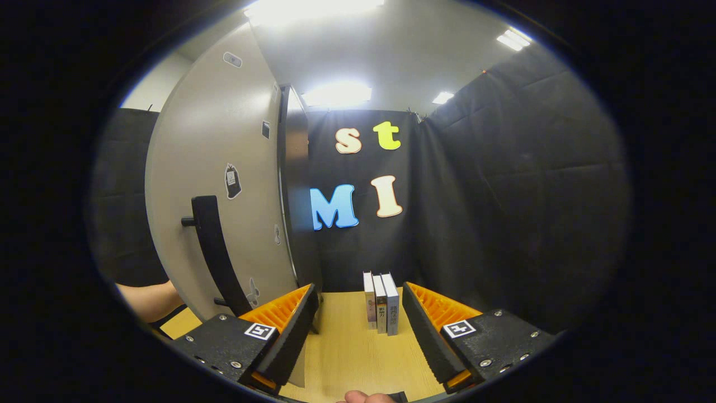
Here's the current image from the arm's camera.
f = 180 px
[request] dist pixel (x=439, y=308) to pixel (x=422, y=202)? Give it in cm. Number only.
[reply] 108.4
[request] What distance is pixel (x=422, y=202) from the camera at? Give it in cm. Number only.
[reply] 110.8
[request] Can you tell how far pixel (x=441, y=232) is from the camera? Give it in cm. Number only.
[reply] 96.0
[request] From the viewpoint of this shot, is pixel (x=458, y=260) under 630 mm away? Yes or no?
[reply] No.
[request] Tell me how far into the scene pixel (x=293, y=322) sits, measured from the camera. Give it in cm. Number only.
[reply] 7.6
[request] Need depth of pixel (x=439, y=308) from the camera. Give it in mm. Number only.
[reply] 89
